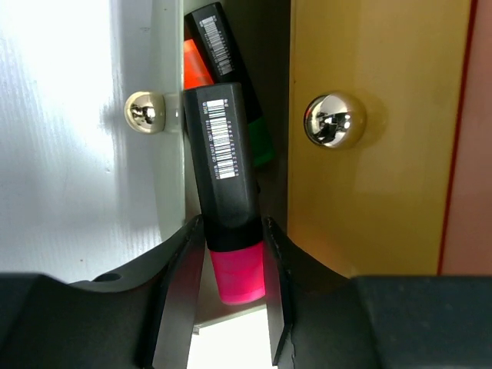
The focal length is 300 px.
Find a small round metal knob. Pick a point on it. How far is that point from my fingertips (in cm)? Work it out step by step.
Where the fingertips would meet: pixel (233, 222), depth ≈ 14.9 cm
Small round metal knob: pixel (335, 115), depth ≈ 10.5 cm
Ahead = object depth - fingertip depth = 10.5 - 14.9 = -4.4 cm
Right of the fingertips ≈ 3.8 cm
Down from the fingertips ≈ -4.2 cm
Total distance = sqrt(ahead^2 + right^2 + down^2) = sqrt((-4.4)^2 + 3.8^2 + (-4.2)^2) = 7.2 cm
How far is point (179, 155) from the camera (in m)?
0.133
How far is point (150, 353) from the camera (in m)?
0.071
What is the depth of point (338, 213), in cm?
12.5
